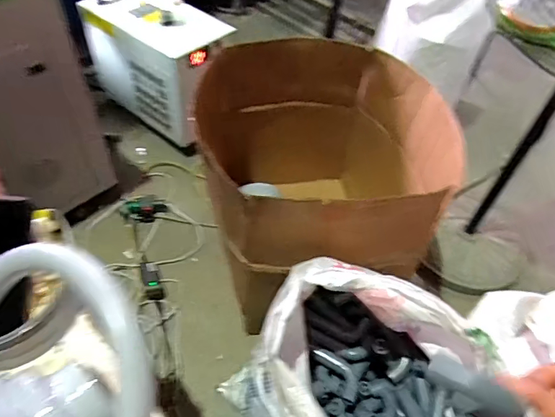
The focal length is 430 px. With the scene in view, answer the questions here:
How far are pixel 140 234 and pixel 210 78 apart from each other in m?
0.570

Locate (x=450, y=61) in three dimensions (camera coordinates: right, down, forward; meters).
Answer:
(0.640, -0.544, 1.596)

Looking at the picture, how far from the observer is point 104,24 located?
1.498 metres

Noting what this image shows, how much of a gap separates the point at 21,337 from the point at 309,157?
118.9cm

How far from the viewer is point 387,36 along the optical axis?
171.2 cm

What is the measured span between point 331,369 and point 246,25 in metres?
2.167

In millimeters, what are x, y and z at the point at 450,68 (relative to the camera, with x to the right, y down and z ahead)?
(648, -527, 1617)

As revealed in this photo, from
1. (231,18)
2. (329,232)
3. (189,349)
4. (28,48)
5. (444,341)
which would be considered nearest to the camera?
(444,341)

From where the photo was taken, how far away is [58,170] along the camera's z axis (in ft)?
4.023

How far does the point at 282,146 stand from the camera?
1.560 meters

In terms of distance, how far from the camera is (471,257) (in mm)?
1463

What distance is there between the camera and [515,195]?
5.866 ft

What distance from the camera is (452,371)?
0.703 m

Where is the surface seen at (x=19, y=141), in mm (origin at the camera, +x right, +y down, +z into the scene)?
(-695, -179, 1157)

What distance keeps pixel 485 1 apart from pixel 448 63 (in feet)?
0.778

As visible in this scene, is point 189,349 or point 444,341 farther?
point 189,349

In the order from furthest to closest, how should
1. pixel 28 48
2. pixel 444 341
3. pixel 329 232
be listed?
1. pixel 28 48
2. pixel 329 232
3. pixel 444 341

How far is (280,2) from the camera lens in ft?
8.226

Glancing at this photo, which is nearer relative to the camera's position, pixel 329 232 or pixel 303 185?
pixel 329 232

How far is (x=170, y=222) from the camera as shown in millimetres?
1453

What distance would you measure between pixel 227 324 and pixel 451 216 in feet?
2.817

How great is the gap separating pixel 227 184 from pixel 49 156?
0.649m

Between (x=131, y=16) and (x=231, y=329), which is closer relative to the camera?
(x=231, y=329)
